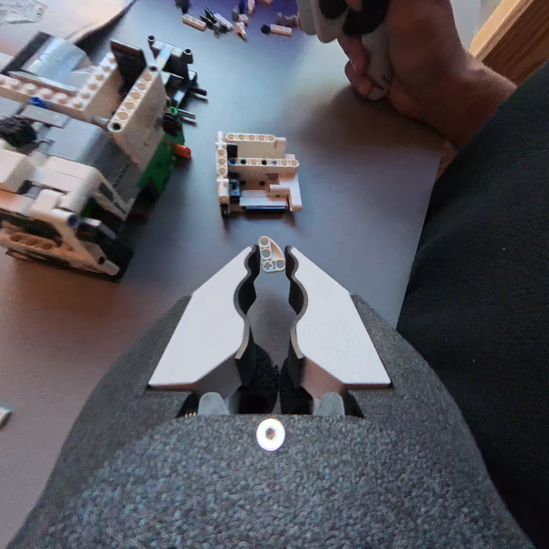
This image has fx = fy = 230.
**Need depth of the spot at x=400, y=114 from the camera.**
10.0 inches

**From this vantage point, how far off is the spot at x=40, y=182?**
4.2 inches

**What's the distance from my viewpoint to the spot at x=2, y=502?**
4.6 inches

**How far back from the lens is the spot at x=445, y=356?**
5.5 inches

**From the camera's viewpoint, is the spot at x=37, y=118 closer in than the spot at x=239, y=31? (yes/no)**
yes

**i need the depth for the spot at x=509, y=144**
6.1 inches

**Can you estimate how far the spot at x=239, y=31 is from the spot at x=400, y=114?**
7.8 inches

